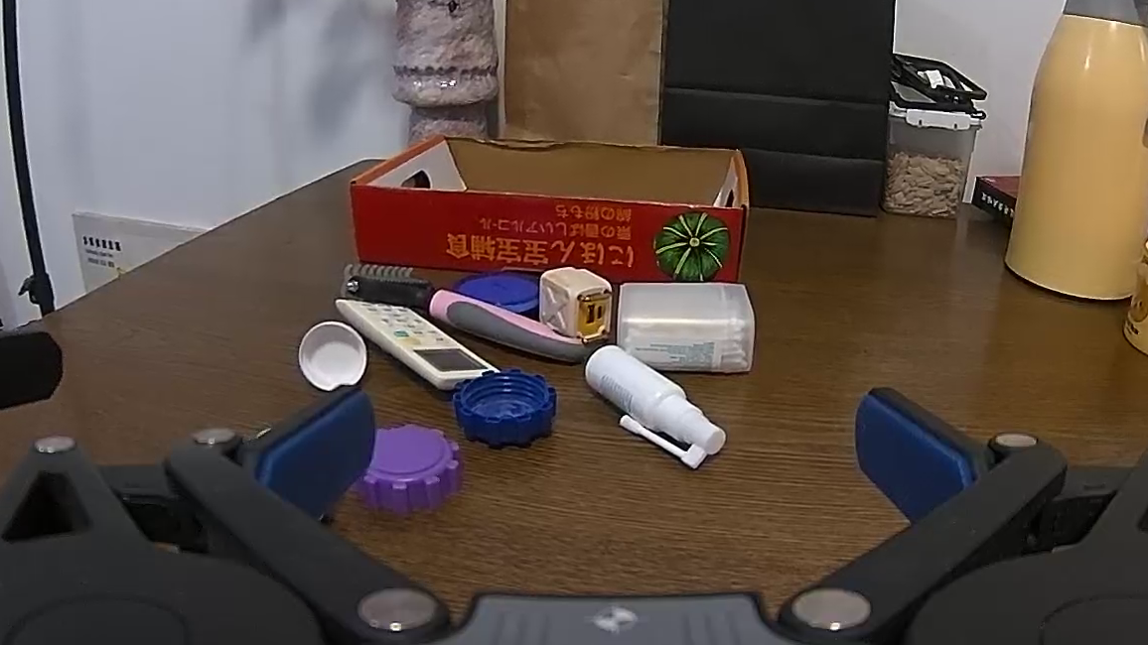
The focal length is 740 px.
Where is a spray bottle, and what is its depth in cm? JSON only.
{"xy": [651, 398], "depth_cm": 37.8}
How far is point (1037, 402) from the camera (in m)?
0.41
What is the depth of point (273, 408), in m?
0.39
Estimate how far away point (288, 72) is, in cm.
103.0
